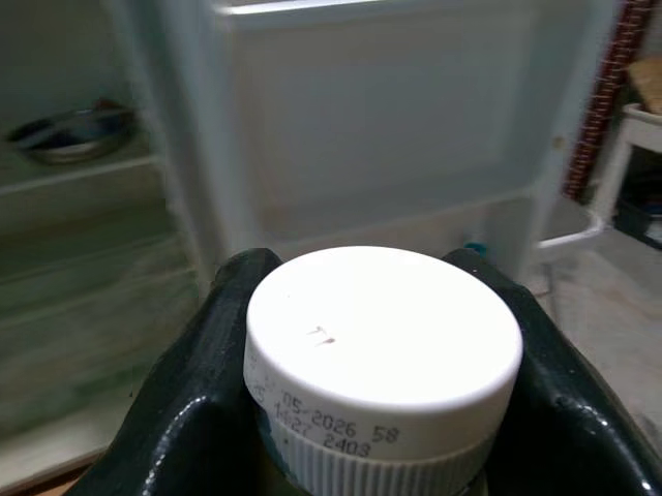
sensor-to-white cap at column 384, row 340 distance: 0.058 m.
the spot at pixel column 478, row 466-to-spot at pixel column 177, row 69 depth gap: 0.283 m.
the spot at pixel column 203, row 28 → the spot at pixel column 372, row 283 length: 0.326 m.
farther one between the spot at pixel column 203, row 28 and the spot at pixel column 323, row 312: The spot at pixel column 203, row 28.
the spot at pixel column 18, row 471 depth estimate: 0.604 m.
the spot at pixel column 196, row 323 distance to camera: 0.067 m.
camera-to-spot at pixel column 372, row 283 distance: 0.067 m.
